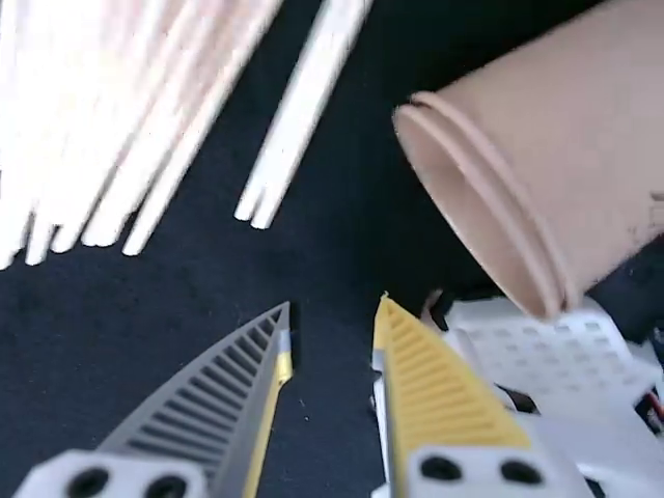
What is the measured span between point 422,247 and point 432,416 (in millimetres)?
100

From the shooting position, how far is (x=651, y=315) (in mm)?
191

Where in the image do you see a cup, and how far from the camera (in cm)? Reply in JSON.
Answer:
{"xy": [540, 156], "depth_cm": 10.9}

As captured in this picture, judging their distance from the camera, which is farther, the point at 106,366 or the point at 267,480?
the point at 267,480

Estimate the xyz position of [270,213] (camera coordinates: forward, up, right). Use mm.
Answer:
(176, 11, -19)

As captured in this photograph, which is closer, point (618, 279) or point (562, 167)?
point (562, 167)

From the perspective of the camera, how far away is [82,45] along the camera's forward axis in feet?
0.492

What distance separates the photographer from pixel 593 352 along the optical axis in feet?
0.581

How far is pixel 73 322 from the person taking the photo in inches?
7.78

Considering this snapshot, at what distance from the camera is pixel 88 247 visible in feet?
0.601

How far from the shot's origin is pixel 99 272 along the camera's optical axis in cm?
18.8

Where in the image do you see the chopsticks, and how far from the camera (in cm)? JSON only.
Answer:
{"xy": [114, 114], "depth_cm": 15.5}

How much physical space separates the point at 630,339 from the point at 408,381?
147mm

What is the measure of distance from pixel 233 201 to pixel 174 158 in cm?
2.6

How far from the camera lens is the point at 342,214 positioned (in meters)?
0.177

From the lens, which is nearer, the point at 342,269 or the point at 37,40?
the point at 37,40

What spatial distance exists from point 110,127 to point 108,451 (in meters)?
0.112

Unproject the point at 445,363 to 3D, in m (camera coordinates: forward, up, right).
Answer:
(0.104, -0.026, 0.027)

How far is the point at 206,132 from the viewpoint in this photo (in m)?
0.165
